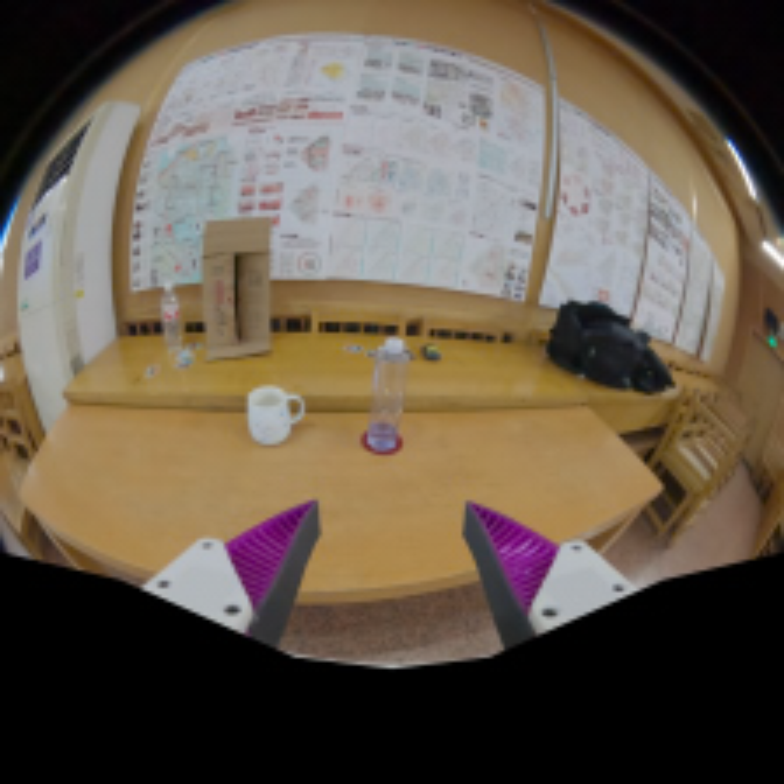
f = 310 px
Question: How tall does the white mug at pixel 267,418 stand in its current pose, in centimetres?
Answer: 9.5 cm

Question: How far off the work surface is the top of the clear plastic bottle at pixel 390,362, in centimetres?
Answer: 22.2 cm

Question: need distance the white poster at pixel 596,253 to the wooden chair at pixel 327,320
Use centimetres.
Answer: 133.6 cm

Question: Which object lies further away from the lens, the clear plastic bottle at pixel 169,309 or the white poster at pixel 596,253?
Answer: the white poster

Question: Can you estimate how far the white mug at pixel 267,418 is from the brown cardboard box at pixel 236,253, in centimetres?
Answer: 54.2 cm

